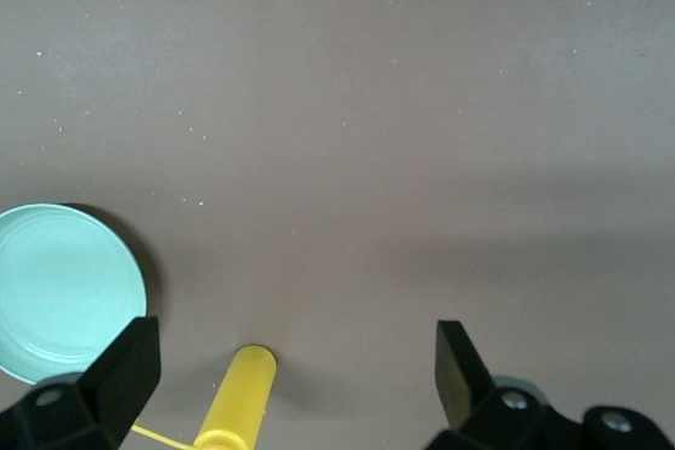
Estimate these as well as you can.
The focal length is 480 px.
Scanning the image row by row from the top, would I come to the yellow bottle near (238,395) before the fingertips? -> No.
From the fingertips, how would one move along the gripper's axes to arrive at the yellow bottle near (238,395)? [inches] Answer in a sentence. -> To land the fingertips on the yellow bottle near (238,395), translate the gripper 2.9 inches to the left, 7.1 inches down and 9.4 inches forward.
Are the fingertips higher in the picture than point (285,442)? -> Yes.
